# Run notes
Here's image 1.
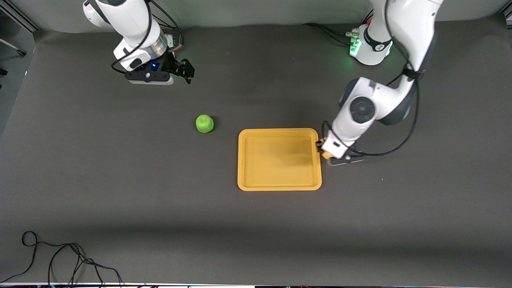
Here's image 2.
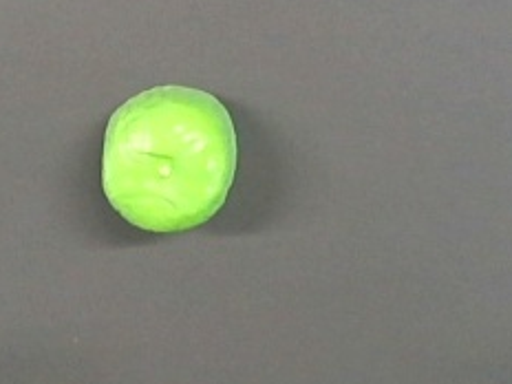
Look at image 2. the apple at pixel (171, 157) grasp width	67 mm
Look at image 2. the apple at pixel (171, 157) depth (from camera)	413 mm
